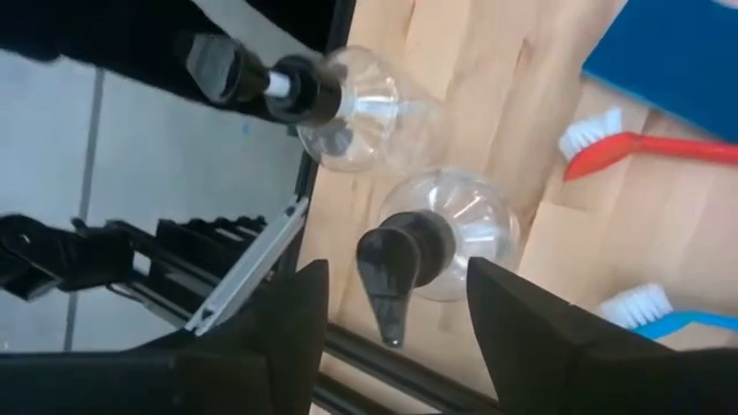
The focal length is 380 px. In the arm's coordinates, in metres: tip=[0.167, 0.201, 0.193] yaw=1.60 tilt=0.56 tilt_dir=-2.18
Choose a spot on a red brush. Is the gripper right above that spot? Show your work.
Red brush: pixel (595, 144)
Going straight down, the gripper lands at: (498, 224)
Error right in the image ≈ 0.062 m
Error up in the image ≈ 0.055 m
Image right, in the arm's axes = (cos(yaw), sin(yaw)) = (cos(1.60), sin(1.60)) = (-0.029, 1.000)
Image up, in the arm's axes = (-sin(yaw), cos(yaw)) = (-1.000, -0.029)
Move = error right × image right + error up × image up = 0.062 × (-0.029, 1.000) + 0.055 × (-1.000, -0.029) = (-0.057, 0.060) m
New position = tip + move = (0.167, 0.201) + (-0.057, 0.060) = (0.110, 0.261) m
Length of the move = √((-0.057)² + 0.060²) = 0.083 m
Lined up (within 0.02 m)? 0.083 ≥ 0.02, so no
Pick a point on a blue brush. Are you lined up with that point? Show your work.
Blue brush: pixel (639, 310)
Going straight down, the gripper lands at: (498, 224)
Error right in the image ≈ 0.089 m
Error up in the image ≈ -0.049 m
Image right, in the arm's axes = (cos(yaw), sin(yaw)) = (cos(1.60), sin(1.60)) = (-0.029, 1.000)
Image up, in the arm's axes = (-sin(yaw), cos(yaw)) = (-1.000, -0.029)
Move = error right × image right + error up × image up = 0.089 × (-0.029, 1.000) + (-0.049) × (-1.000, -0.029) = (0.046, 0.090) m
New position = tip + move = (0.167, 0.201) + (0.046, 0.090) = (0.213, 0.291) m
Length of the move = √(0.046² + 0.090²) = 0.101 m
Lined up (within 0.02 m)? 0.101 ≥ 0.02, so no
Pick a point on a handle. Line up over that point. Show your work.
Handle: pixel (700, 150)
Going straight down, the gripper lands at: (498, 224)
Error right in the image ≈ 0.119 m
Error up in the image ≈ 0.051 m
Image right, in the arm's axes = (cos(yaw), sin(yaw)) = (cos(1.60), sin(1.60)) = (-0.029, 1.000)
Image up, in the arm's axes = (-sin(yaw), cos(yaw)) = (-1.000, -0.029)
Move = error right × image right + error up × image up = 0.119 × (-0.029, 1.000) + 0.051 × (-1.000, -0.029) = (-0.054, 0.118) m
New position = tip + move = (0.167, 0.201) + (-0.054, 0.118) = (0.113, 0.319) m
Length of the move = √((-0.054)² + 0.118²) = 0.130 m
Lined up to begin with (within 0.02 m)? 0.130 ≥ 0.02, so no
